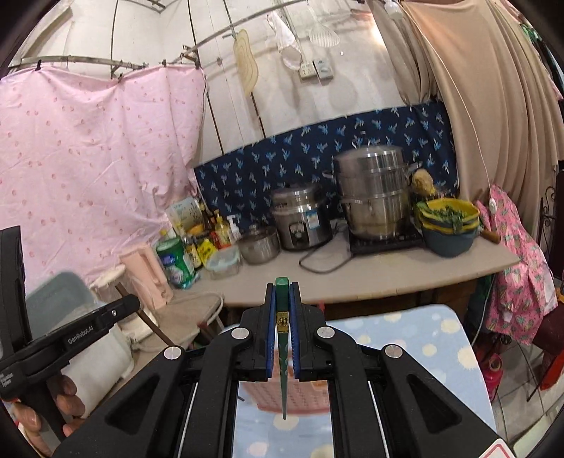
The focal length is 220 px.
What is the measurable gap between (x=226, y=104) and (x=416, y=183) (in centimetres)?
111.2

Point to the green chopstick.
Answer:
(283, 356)

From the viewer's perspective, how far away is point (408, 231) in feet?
2.39

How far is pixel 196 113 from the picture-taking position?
1.08 m

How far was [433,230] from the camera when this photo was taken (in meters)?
0.58

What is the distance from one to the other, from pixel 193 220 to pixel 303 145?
2.401ft

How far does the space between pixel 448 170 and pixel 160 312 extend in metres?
1.35

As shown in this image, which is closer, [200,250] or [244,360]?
[244,360]

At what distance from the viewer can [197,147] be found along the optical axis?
3.988 ft

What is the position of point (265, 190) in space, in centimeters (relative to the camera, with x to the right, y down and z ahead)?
(-9.6, -25.3, 117.5)

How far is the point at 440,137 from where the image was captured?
29.43 inches

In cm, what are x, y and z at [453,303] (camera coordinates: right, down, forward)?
(66.4, 26.1, 63.3)

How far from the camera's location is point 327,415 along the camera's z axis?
0.986ft

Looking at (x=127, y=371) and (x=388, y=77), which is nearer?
(x=127, y=371)

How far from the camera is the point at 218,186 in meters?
1.24

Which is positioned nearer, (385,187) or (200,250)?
(385,187)

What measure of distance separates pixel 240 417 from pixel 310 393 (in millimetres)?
186

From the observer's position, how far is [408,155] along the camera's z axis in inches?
35.07
